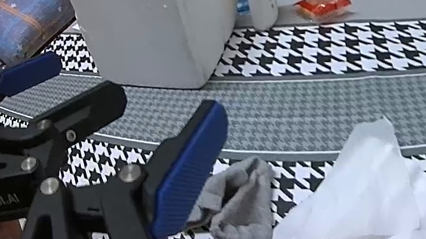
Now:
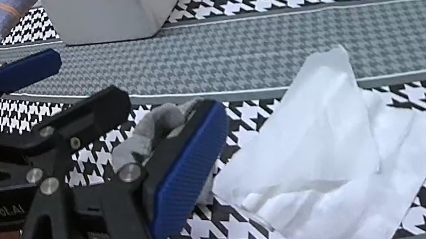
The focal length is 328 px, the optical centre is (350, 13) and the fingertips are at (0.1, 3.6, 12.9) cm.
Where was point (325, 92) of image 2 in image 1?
[374, 160]
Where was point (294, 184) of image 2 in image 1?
[348, 238]
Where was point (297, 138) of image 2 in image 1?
[352, 200]
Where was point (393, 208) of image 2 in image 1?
out of view
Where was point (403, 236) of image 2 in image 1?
out of view
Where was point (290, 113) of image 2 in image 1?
[344, 178]
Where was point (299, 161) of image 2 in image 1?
[353, 219]
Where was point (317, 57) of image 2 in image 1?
[365, 128]
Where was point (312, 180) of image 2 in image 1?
[364, 235]
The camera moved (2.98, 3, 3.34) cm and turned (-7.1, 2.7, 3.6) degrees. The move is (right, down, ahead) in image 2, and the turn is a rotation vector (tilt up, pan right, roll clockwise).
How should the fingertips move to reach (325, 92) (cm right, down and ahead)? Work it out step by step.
Match in image 1: (374, 160)
Lens distortion: too large to triangulate
Depth ≈ 21.2 cm
Right of the camera = (x − centre x) × depth / focal length = (325 − 350) × 21.2 / 328 = -1.6 cm
Down from the camera = (y − centre y) × depth / focal length = (92 − 13) × 21.2 / 328 = 5.1 cm
Offset = (right, down, depth) − fingertips = (-1.6, 5.1, 21.2) − (0.1, 3.6, 12.9) = (-1.7, 1.5, 8.3) cm
Is that point where the fingertips would close? no
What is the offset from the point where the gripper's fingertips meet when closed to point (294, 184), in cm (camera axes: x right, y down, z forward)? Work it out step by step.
Match in image 1: (348, 238)
Lens distortion: too large to triangulate
Depth ≈ 16.1 cm
Right of the camera ≈ -3.1 cm
Down from the camera ≈ 9.4 cm
Offset = (right, down, depth) − fingertips = (-3.1, 9.4, 16.1) − (0.1, 3.6, 12.9) = (-3.2, 5.8, 3.2) cm
Is that point where the fingertips would close? no
